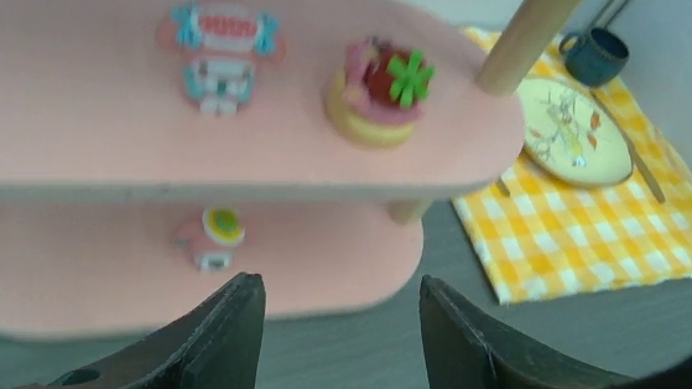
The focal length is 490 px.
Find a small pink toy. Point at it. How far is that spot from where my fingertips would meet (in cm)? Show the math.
Where the fingertips would meet: pixel (340, 289), depth ≈ 14.9 cm
Small pink toy: pixel (211, 236), depth ≈ 33.6 cm
Ahead = object depth − fingertip depth = 33.6 − 14.9 = 18.7 cm
Right of the fingertips ≈ -9.4 cm
Down from the fingertips ≈ -1.4 cm
Straight-line distance = √(ahead² + right² + down²) = √(18.7² + (-9.4)² + (-1.4)²) = 21.0 cm
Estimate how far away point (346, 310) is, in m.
0.429
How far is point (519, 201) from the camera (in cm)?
57.7
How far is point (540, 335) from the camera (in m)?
0.486
